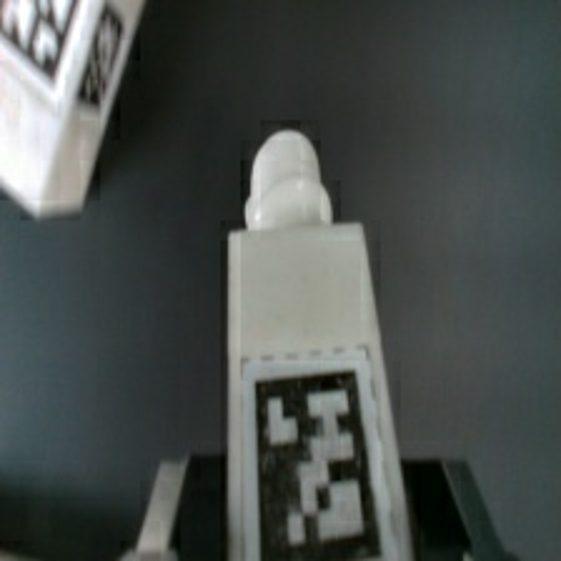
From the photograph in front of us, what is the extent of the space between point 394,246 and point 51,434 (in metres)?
0.136

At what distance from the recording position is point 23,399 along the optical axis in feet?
0.482

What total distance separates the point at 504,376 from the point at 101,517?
0.163 metres

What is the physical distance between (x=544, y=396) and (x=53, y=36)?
0.190 m

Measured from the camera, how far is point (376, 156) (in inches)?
5.86

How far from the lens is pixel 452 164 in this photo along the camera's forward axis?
0.151 m

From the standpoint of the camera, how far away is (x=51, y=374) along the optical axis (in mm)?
147

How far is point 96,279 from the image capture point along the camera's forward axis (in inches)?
5.70

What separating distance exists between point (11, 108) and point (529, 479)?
0.662 feet

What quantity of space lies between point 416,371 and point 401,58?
0.068m

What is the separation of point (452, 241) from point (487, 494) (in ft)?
0.207

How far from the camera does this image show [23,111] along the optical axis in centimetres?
11.1

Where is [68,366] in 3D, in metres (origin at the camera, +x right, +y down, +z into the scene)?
(-0.080, 0.019, 0.147)

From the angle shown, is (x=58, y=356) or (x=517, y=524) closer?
(x=58, y=356)

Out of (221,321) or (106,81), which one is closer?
(106,81)

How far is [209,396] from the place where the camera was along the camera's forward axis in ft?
0.501

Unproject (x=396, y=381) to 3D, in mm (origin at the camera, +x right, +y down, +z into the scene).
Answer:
(45, 24, 158)

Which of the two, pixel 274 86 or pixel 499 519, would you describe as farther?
pixel 499 519

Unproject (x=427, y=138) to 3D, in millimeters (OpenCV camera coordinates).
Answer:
(54, -29, 150)

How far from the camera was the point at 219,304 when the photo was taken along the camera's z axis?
0.149 metres

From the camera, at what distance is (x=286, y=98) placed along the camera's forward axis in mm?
144
